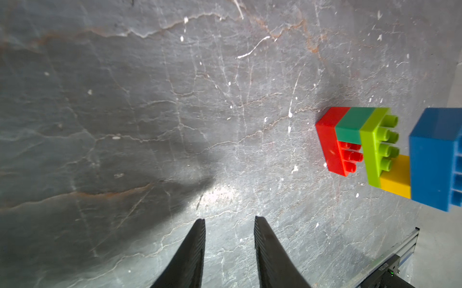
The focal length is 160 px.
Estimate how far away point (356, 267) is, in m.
0.285
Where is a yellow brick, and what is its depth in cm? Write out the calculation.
Pixel: (395, 180)
Endpoints: (394, 158), (395, 193)
Span in the image = √((395 - 394)² + (193 - 158)²) = 35 px
True span ≈ 2.9 cm
Depth = focal length × true span / span in the image = 160 × 2.9 / 35 = 13.3 cm
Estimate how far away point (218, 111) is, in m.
0.108
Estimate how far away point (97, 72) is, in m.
0.075
